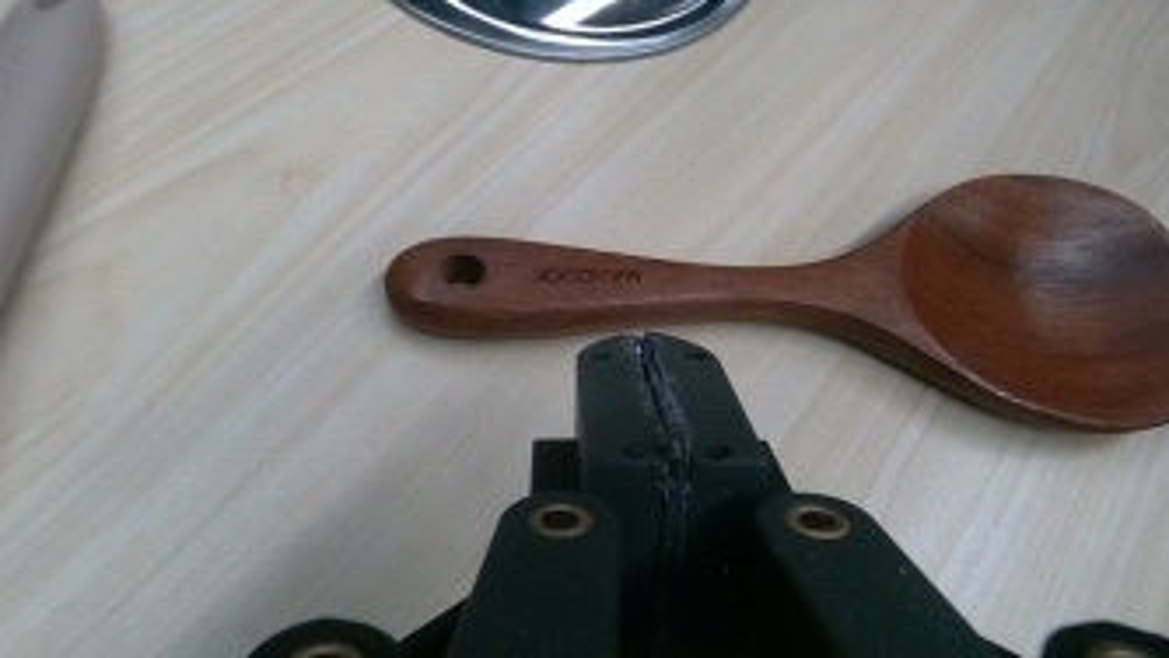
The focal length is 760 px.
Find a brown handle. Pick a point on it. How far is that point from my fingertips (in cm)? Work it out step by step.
Where the fingertips would meet: at (639, 400), depth ≈ 11.4 cm
Brown handle: at (474, 288), depth ≈ 17.4 cm
Ahead = object depth - fingertip depth = 17.4 - 11.4 = 6.0 cm
Right of the fingertips ≈ -3.2 cm
Down from the fingertips ≈ -2.2 cm
Distance = √(ahead² + right² + down²) = √(6.0² + (-3.2)² + (-2.2)²) = 7.1 cm
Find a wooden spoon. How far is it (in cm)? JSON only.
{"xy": [1030, 292], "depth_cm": 20.7}
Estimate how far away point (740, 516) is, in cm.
7.9
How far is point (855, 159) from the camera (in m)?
0.225
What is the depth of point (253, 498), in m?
0.159
